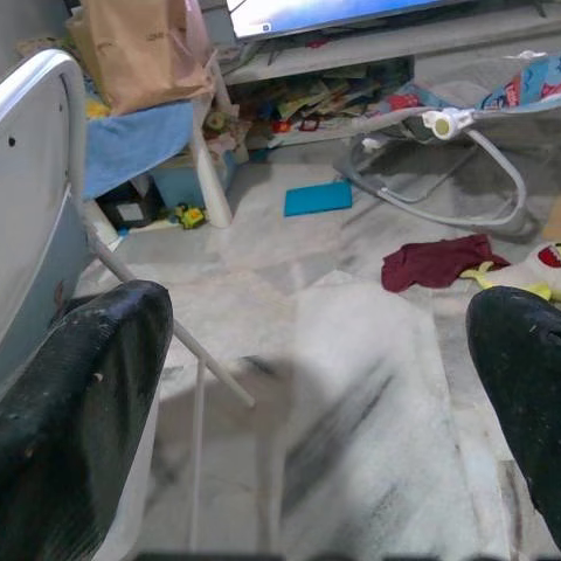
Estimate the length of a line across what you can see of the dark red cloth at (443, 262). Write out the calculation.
Actual size: about 26.2 cm
Endpoints: (382, 271), (496, 256)
Size in pixels = sqrt((496 - 382)^2 + (271 - 256)^2) = 115 px
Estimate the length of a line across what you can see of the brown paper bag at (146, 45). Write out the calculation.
Actual size: about 22.8 cm
Endpoints: (97, 58), (187, 36)
Size in pixels = sqrt((187 - 97)^2 + (58 - 36)^2) = 93 px
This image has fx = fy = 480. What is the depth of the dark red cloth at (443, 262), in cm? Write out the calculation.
Depth = focal length * actual size / size in pixels = 480 * 26.2 / 115 = 109.4 cm
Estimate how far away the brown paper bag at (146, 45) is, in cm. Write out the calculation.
Depth = focal length * actual size / size in pixels = 480 * 22.8 / 93 = 117.7 cm
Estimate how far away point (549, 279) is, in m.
0.95
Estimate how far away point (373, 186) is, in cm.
142.2
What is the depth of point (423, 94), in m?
1.42
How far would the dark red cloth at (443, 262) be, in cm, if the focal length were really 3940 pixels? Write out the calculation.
Depth = focal length * actual size / size in pixels = 3940 * 26.2 / 115 = 897.6 cm
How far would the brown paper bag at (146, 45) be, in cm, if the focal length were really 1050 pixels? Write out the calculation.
Depth = focal length * actual size / size in pixels = 1050 * 22.8 / 93 = 257.4 cm
